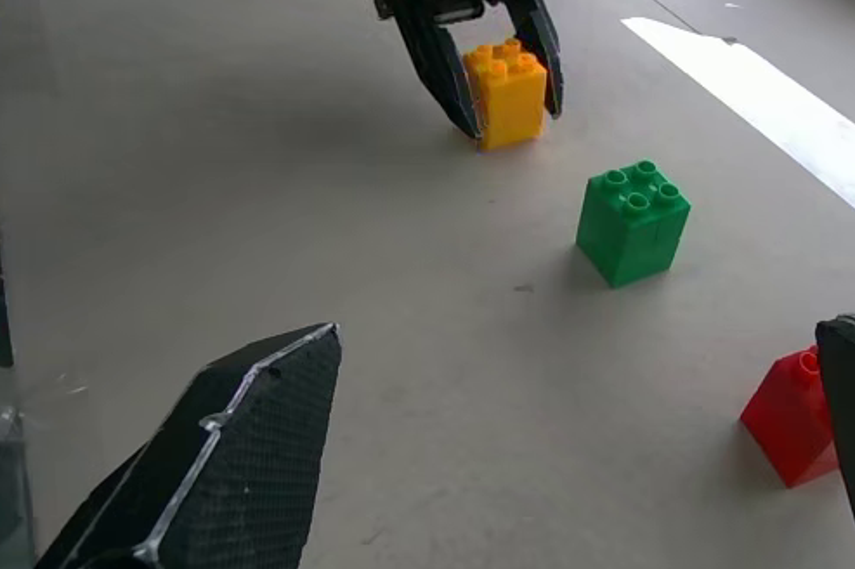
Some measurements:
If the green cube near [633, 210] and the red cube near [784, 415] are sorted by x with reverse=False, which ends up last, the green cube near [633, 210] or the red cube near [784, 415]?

the red cube

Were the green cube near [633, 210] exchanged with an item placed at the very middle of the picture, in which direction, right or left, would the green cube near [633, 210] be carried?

left

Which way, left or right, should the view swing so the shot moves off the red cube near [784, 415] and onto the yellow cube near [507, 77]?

left

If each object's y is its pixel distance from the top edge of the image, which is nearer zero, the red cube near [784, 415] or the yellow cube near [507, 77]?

the yellow cube

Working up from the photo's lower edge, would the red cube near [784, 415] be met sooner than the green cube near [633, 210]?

yes

